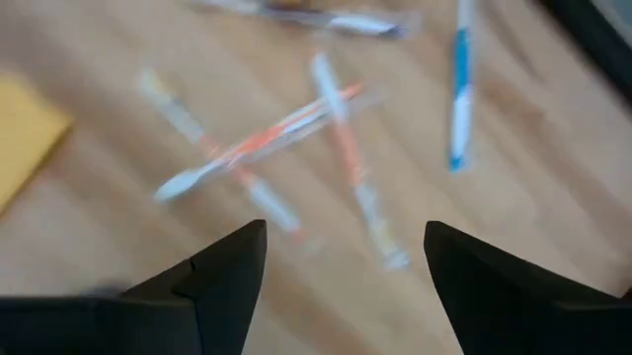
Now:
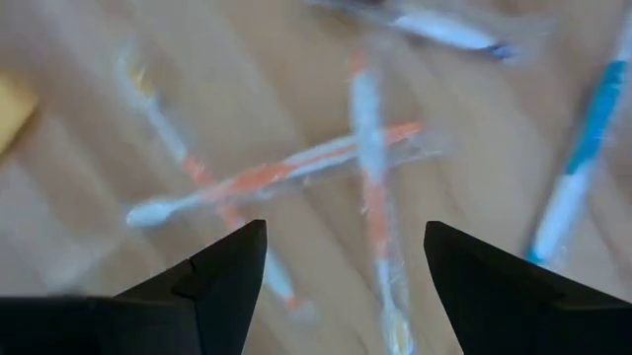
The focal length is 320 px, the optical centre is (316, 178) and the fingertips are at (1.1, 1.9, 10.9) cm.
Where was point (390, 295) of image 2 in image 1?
[373, 211]
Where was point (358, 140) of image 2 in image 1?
[326, 99]
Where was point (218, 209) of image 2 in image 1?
[233, 169]
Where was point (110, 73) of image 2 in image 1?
[132, 87]
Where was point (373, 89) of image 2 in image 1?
[327, 65]
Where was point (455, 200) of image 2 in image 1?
[397, 129]
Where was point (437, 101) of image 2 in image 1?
[369, 67]
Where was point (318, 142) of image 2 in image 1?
[298, 107]
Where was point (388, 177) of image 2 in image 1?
[351, 121]
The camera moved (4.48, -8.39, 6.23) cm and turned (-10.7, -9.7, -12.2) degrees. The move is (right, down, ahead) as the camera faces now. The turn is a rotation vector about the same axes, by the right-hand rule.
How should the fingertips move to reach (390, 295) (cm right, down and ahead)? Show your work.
In image 1: (373, 211)
Lens distortion: small
Corrected for the turn = (373, 211) rotated by (10.7, 9.7, 12.2) degrees = (428, 169)
Shift in y = 169 - 295 = -126 px
Pixels from centre = 169 - 178 = -9 px
Depth = (focal length * move down - pixels from centre * move ahead) / shift = (320 * (-8.39) - (-9) * 6.23) / (-126) = (-2684.8 - (-56.07)) / (-126) = -2628.73 / (-126) = 20.9 cm
Right of the camera = (x - centre x) * depth / focal length = (390 - 316) * 20.9 / 320 = 4.8 cm
Down from the camera = (y - centre y) * depth / focal length = (295 - 178) * 20.9 / 320 = 7.6 cm
From the fingertips = (right, down, depth) - fingertips = (4.8, 7.6, 20.9) - (1.1, 1.9, 10.9) = (3.7, 5.7, 10.0) cm
Would the fingertips close on that exact spot? no
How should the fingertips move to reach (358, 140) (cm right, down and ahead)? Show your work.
In image 1: (326, 99)
Lens distortion: small
Corrected for the turn = (326, 99) rotated by (10.7, 9.7, 12.2) degrees = (408, 40)
Shift in y = 40 - 140 = -100 px
Pixels from centre = 40 - 178 = -138 px
Depth = (focal length * move down - pixels from centre * move ahead) / shift = (320 * (-8.39) - (-138) * 6.23) / (-100) = (-2684.8 - (-859.74)) / (-100) = -1825.06 / (-100) = 18.3 cm
Right of the camera = (x - centre x) * depth / focal length = (358 - 316) * 18.3 / 320 = 2.4 cm
Down from the camera = (y - centre y) * depth / focal length = (140 - 178) * 18.3 / 320 = -2.2 cm
From the fingertips = (right, down, depth) - fingertips = (2.4, -2.2, 18.3) - (1.1, 1.9, 10.9) = (1.3, -4.1, 7.4) cm
Would the fingertips close on that exact spot? no
